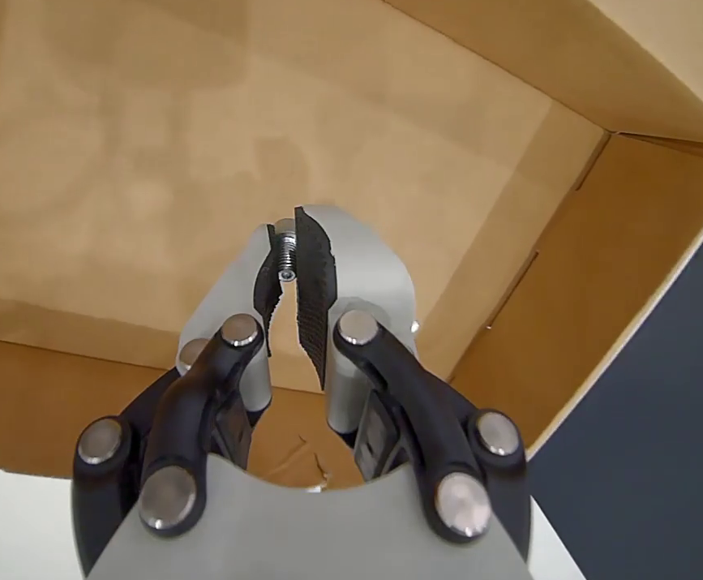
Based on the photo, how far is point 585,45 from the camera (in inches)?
4.82

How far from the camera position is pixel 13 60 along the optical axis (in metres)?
0.118

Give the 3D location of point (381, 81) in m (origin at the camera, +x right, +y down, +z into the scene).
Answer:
(0.011, -0.088, 0.156)

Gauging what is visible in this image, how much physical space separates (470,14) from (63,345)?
231mm

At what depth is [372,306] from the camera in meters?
0.099

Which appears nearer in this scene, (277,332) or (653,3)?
(653,3)

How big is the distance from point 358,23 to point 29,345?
211 millimetres

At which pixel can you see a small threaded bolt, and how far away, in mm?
(285, 259), 124 mm

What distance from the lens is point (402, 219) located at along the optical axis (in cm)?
19.6

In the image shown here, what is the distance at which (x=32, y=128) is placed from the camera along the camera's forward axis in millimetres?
131

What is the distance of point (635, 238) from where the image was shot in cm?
18.3

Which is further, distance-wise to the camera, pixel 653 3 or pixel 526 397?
pixel 526 397

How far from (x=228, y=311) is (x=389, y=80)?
0.122m

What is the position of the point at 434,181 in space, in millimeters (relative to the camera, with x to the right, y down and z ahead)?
(38, -53, 189)

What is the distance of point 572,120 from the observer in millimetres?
190

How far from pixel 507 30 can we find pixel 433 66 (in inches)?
1.41

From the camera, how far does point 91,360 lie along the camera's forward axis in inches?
7.45

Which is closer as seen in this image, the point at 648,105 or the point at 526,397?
the point at 648,105
